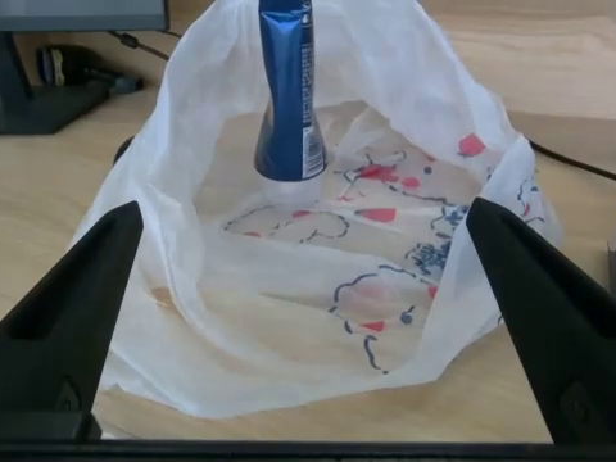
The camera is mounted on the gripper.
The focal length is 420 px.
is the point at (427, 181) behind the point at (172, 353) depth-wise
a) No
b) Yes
b) Yes
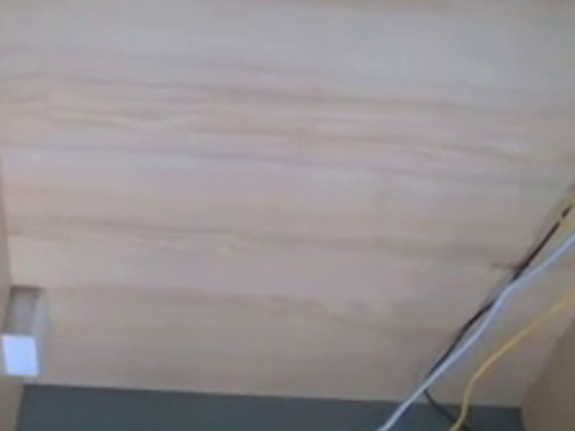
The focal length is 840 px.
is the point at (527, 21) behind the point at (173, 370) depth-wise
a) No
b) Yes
a) No
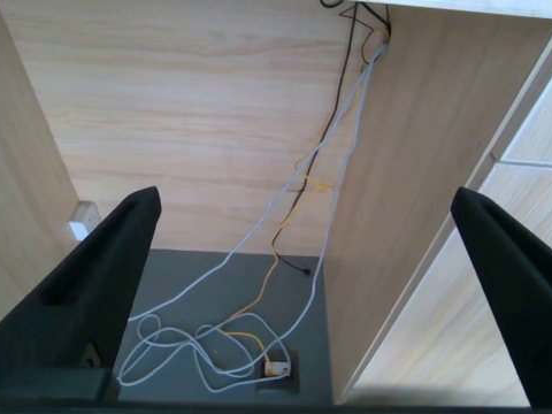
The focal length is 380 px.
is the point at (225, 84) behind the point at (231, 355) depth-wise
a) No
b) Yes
a) No
